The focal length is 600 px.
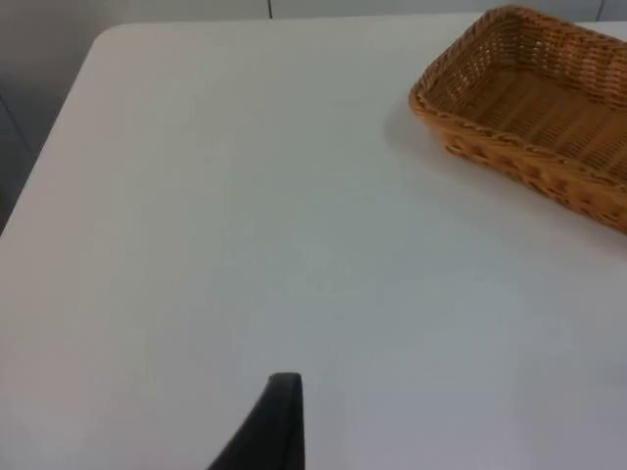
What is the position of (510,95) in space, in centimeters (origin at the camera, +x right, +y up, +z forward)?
(19.3, 15.0, 60.5)

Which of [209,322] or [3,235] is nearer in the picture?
[209,322]

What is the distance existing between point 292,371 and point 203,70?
1.310ft

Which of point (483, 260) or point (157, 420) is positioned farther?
point (483, 260)

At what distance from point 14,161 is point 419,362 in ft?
2.53

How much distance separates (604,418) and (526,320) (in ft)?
0.28

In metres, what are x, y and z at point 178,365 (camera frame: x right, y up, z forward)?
(-0.102, -0.089, 0.446)

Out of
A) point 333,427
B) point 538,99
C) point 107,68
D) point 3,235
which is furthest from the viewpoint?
point 107,68

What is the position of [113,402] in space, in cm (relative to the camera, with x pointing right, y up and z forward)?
(-14.5, -11.1, 42.9)

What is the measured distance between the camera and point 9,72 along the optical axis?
81.6 cm

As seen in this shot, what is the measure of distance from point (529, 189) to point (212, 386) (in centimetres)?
32.4

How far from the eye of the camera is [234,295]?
48.4 cm

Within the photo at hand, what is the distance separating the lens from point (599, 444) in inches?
15.53

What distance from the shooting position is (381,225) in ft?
1.72

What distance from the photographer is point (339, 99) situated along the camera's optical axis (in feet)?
2.10

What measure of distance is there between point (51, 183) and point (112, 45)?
0.24 m

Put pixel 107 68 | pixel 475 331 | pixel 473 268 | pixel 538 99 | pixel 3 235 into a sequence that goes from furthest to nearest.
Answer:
pixel 107 68, pixel 538 99, pixel 3 235, pixel 473 268, pixel 475 331

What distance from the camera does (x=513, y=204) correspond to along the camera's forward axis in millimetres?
533

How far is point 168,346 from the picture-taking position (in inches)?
17.98

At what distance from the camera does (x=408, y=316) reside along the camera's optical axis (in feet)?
1.52

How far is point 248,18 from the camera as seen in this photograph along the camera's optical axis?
2.477ft

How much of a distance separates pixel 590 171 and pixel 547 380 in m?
0.17

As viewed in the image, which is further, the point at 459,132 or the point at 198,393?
the point at 459,132
